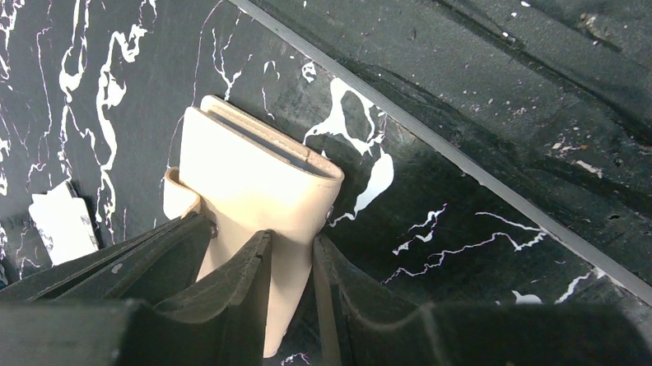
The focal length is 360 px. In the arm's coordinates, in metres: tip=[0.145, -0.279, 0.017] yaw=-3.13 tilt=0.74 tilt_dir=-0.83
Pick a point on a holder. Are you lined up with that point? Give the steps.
Holder: pixel (253, 174)
Going straight down, the gripper lands at: (290, 240)
Gap right in the picture ≈ -0.014 m
Gap up in the picture ≈ 0.027 m
Picture right, in the arm's axes = (cos(yaw), sin(yaw)) = (cos(-3.13), sin(-3.13)) = (-1.000, -0.012)
Picture up, in the arm's axes = (-sin(yaw), cos(yaw)) = (0.012, -1.000)
Move = gap right × picture right + gap up × picture up = -0.014 × (-1.000, -0.012) + 0.027 × (0.012, -1.000) = (0.014, -0.027) m
Target = tip + move = (0.145, -0.279) + (0.014, -0.027) = (0.159, -0.306) m
Length of the move = √(0.014² + (-0.027)²) = 0.030 m
Lined up (within 0.02 m)? 0.030 ≥ 0.02, so no
